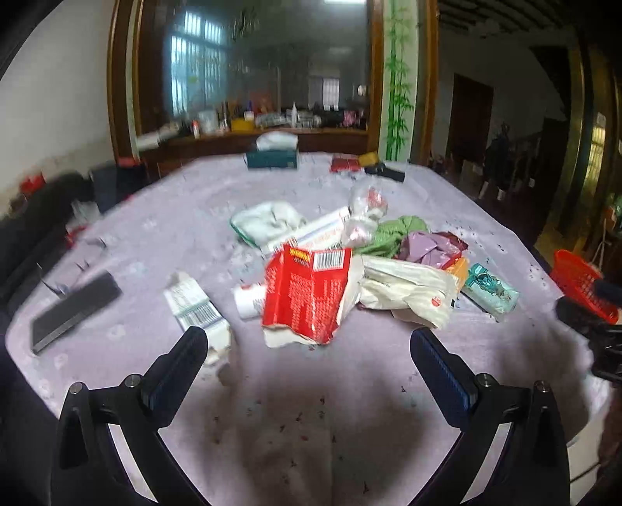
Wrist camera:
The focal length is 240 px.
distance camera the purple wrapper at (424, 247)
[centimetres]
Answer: 21.7 centimetres
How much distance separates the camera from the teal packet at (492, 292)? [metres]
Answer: 0.210 metres
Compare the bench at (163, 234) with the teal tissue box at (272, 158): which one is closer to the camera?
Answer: the bench
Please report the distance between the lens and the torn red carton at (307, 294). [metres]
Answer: 0.204 metres
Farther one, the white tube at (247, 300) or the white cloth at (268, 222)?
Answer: the white cloth
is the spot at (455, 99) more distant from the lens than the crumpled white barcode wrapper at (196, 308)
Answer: yes
